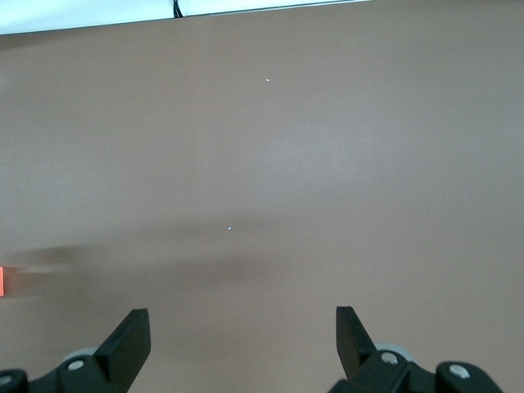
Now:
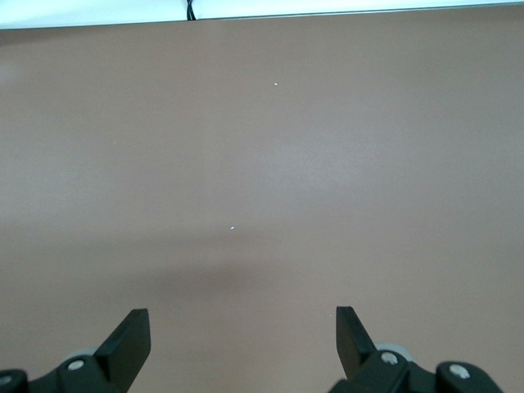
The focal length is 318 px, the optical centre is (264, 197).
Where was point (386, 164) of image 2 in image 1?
[383, 157]
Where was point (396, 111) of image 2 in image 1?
[393, 103]
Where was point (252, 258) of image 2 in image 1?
[251, 258]
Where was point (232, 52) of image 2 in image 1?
[221, 49]
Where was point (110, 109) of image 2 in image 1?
[101, 113]
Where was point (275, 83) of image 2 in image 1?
[267, 79]
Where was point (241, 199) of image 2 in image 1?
[237, 199]
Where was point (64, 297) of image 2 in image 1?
[66, 303]
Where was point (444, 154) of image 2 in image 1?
[444, 145]
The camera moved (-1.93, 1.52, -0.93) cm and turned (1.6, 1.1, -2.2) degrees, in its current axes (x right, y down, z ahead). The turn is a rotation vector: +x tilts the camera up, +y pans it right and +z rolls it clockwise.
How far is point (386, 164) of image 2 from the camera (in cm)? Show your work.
Match in image 1: (383, 157)
Lens distortion: small
Without the rotation = (383, 157) rotated by (-1.6, -1.1, 2.2) degrees = (377, 171)
Disparity in x = 377 - 386 = -9 px, too small to triangulate
Estimated depth ≈ 62.4 cm
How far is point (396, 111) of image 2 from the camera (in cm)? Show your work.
Match in image 1: (393, 103)
Lens distortion: small
Without the rotation = (393, 103) rotated by (-1.6, -1.1, 2.2) degrees = (388, 118)
Disparity in x = 388 - 396 = -8 px, too small to triangulate
Estimated depth ≈ 62.1 cm
